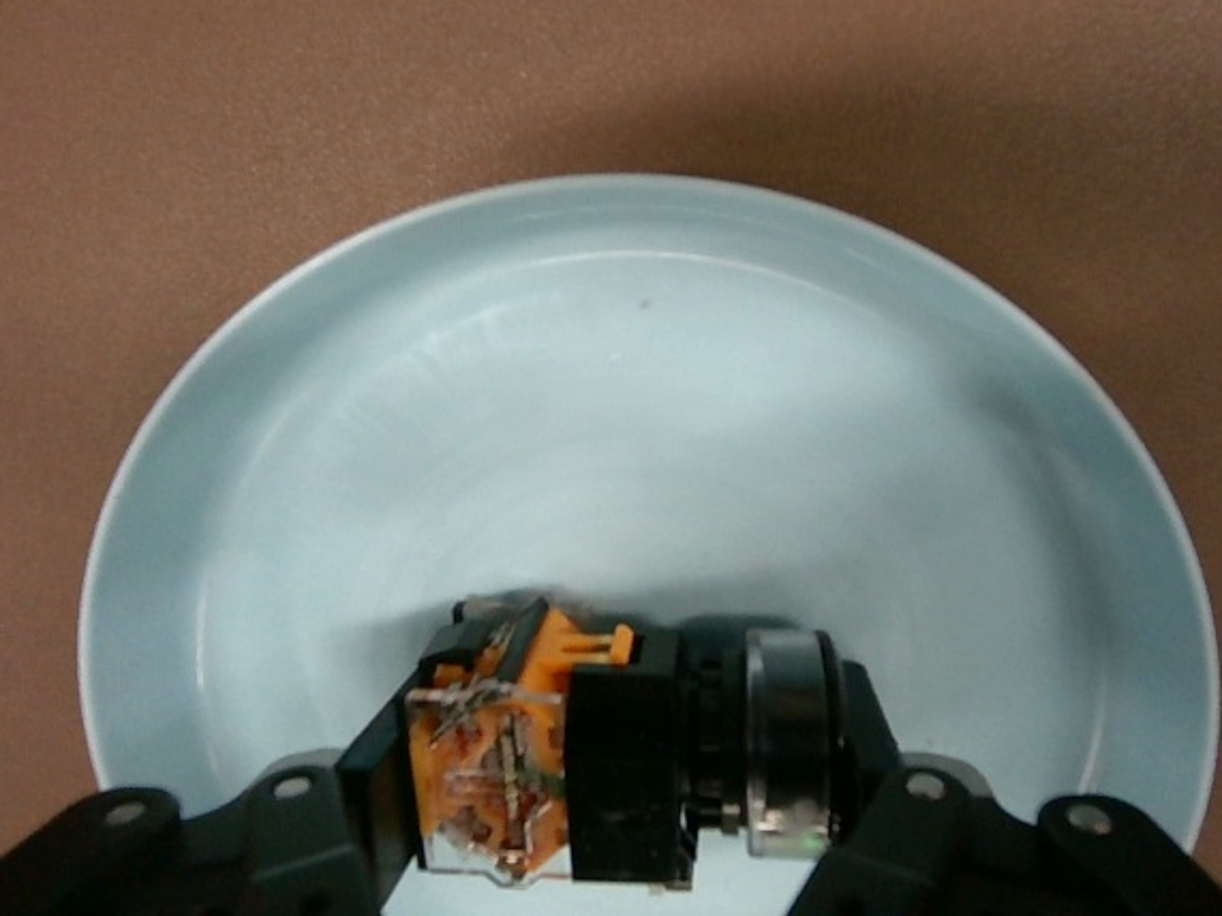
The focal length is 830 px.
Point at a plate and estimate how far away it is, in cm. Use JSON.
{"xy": [664, 397], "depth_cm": 13.7}
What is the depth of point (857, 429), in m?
0.135
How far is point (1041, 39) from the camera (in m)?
0.124
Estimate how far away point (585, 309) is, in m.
0.133
